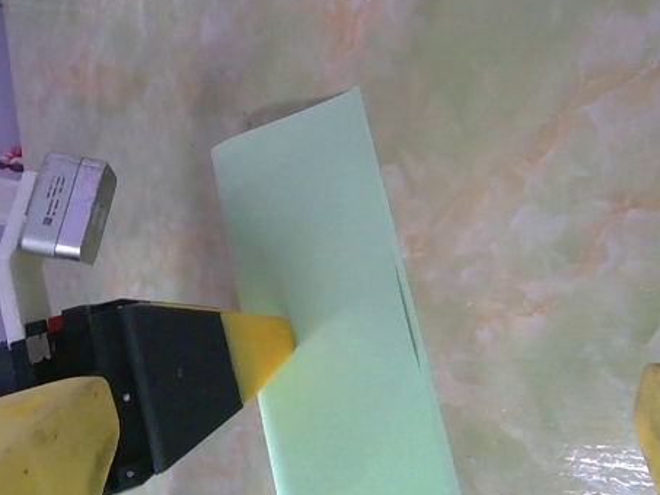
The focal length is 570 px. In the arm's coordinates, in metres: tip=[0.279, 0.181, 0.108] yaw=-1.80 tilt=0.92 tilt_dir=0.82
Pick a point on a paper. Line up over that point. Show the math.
Paper: at (318, 249)
Where the gripper would land: (634, 297)
Gap right in the picture ~ -0.138 m
Gap up in the picture ~ 0.002 m
Picture right, in the arm's axes = (cos(yaw), sin(yaw)) = (cos(-1.80), sin(-1.80)) = (-0.227, -0.974)
Picture up, in the arm's axes = (-sin(yaw), cos(yaw)) = (0.974, -0.227)
Move = gap right * picture right + gap up * picture up = -0.138 * (-0.227, -0.974) + 0.002 * (0.974, -0.227) = (0.033, 0.134) m
Goal = tip + move = (0.279, 0.181) + (0.033, 0.134) = (0.312, 0.315) m
Distance to move = sqrt(0.033**2 + 0.134**2) = 0.138 m
Lined up before moving (within 0.02 m)? 0.138 >= 0.02, so no
